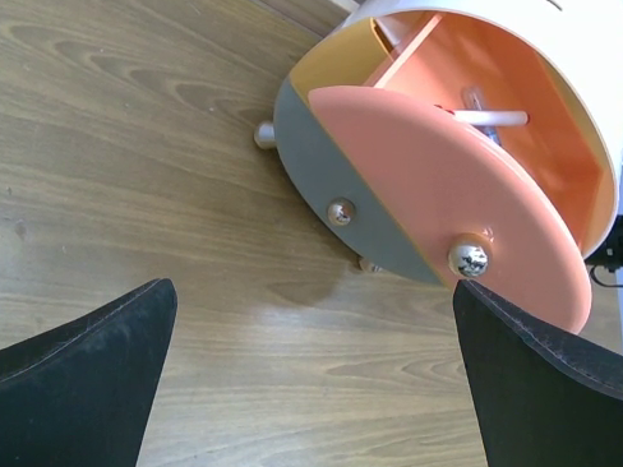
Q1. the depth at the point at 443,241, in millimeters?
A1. Approximately 263 millimeters.

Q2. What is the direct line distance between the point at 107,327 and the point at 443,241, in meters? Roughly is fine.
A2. I'd say 0.19 meters.

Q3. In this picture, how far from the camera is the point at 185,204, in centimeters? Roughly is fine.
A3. I'd estimate 39 centimeters.

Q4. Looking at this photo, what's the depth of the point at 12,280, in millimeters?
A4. The point at 12,280 sits about 308 millimeters away.

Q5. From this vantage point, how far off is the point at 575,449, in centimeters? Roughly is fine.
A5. Looks like 8 centimeters.

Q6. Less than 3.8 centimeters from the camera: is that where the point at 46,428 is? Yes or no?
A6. No

